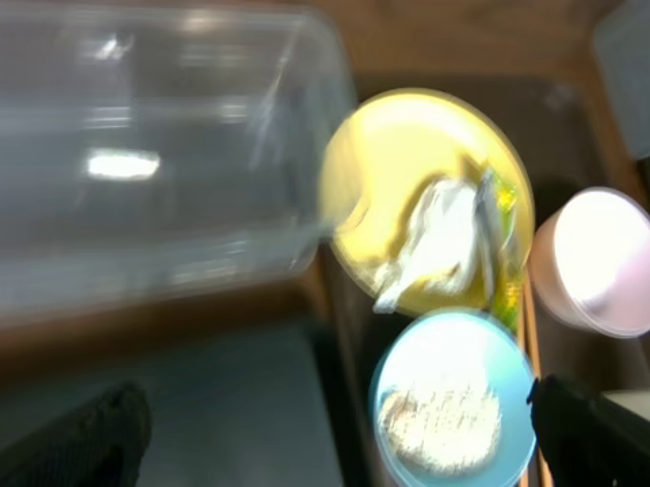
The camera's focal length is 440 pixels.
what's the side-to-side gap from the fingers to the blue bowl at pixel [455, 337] Right: 8.5 centimetres
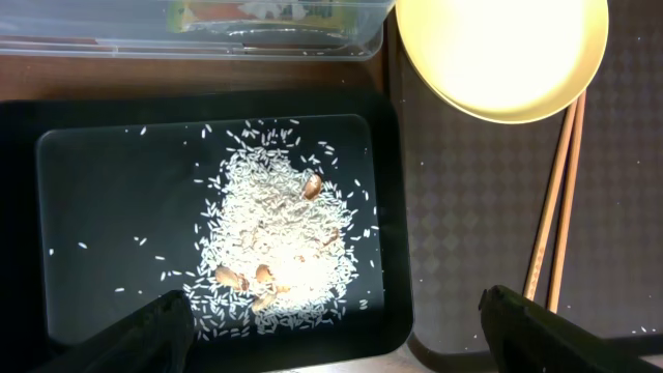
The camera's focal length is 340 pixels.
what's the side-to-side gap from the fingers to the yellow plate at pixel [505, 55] Right: 14.7 centimetres
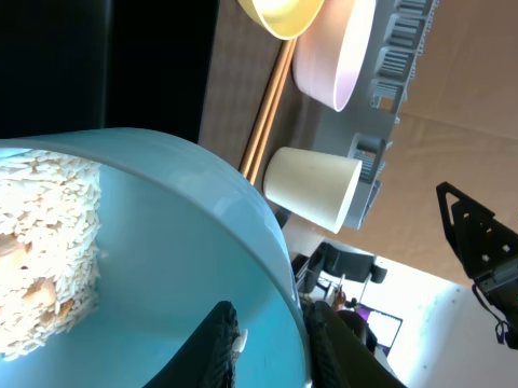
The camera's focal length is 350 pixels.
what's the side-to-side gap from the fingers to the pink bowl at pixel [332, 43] Right: 5.4 centimetres
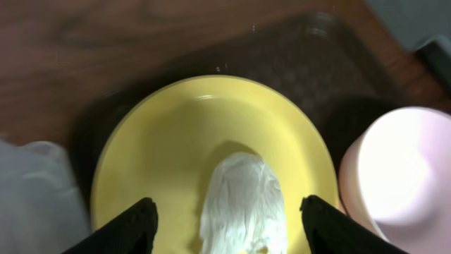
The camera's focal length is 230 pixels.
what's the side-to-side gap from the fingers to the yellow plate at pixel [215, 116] Left: 1.0 centimetres
